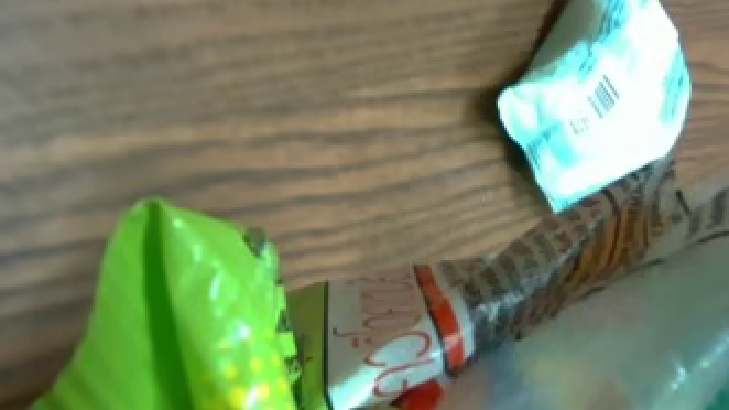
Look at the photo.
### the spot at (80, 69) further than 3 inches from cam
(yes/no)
Yes.

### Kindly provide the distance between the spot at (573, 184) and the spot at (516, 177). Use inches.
The distance is about 0.9 inches.

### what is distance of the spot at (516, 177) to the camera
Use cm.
Maybe 28.7 centimetres.

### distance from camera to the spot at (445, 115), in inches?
Approximately 10.1 inches.

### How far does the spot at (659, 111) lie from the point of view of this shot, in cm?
Looks like 29.9 centimetres.

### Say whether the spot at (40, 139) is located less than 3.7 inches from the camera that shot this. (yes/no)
No.

